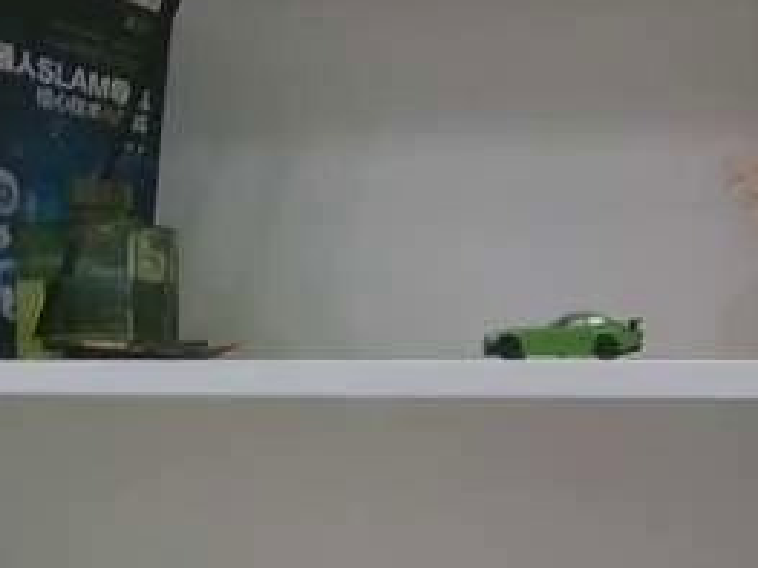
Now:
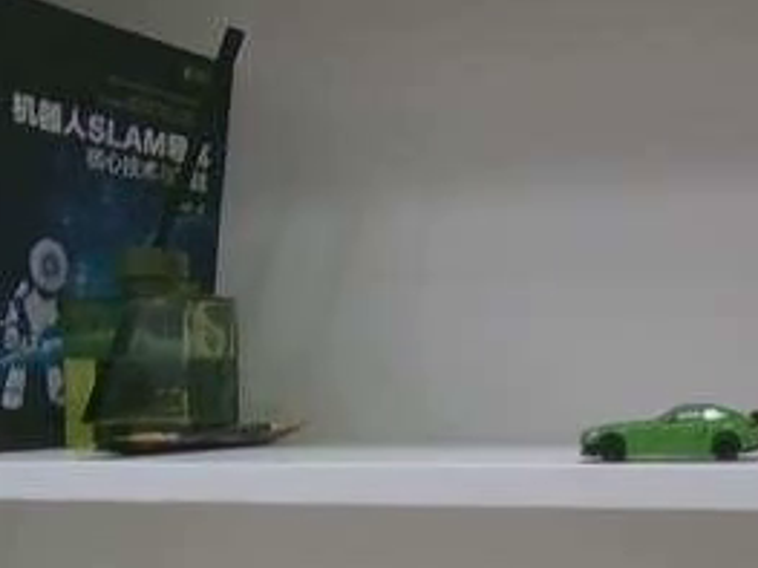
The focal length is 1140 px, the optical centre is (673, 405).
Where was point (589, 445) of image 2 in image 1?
[490, 345]
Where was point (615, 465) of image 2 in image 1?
[513, 362]
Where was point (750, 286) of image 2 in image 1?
[642, 226]
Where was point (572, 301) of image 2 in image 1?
[483, 238]
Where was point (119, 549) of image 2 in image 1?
[61, 464]
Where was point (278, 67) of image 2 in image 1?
[213, 20]
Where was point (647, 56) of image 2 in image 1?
[552, 18]
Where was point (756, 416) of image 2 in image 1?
[633, 324]
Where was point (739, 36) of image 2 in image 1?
[634, 3]
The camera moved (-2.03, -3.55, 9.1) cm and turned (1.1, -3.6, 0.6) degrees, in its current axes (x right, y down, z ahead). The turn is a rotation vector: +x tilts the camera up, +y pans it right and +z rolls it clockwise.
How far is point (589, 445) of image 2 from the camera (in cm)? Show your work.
In image 1: (490, 345)
Lens distortion: small
Corrected for the turn = (490, 345) rotated by (-1.1, 3.6, -0.6) degrees = (562, 369)
Shift in y = 369 - 445 = -76 px
Pixels from centre = 369 - 405 = -36 px
Depth = (focal length * move down - pixels from centre * move ahead) / shift = (1140 * (-3.55) - (-36) * 9.1) / (-76) = (-4047 - (-327.6)) / (-76) = -3719.4 / (-76) = 48.9 cm
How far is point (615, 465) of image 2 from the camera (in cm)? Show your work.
In image 1: (513, 362)
Lens distortion: small
Corrected for the turn = (513, 362) rotated by (-1.1, 3.6, -0.6) degrees = (585, 385)
Shift in y = 385 - 465 = -80 px
Pixels from centre = 385 - 405 = -20 px
Depth = (focal length * move down - pixels from centre * move ahead) / shift = (1140 * (-3.55) - (-20) * 9.1) / (-80) = (-4047 - (-182)) / (-80) = -3865 / (-80) = 48.3 cm
